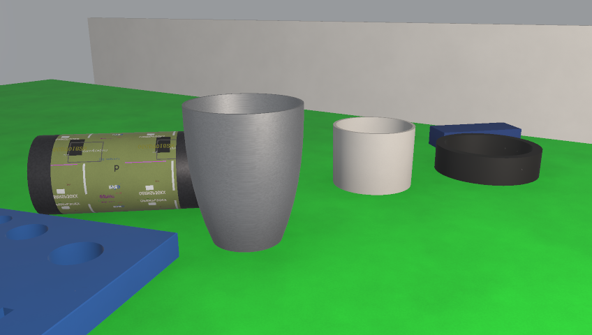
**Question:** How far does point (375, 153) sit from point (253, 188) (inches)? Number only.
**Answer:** 6

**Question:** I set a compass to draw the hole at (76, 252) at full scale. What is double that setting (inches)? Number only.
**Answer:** 1

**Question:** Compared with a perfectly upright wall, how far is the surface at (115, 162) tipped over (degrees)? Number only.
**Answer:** 30

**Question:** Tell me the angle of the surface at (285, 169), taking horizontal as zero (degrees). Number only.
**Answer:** 85

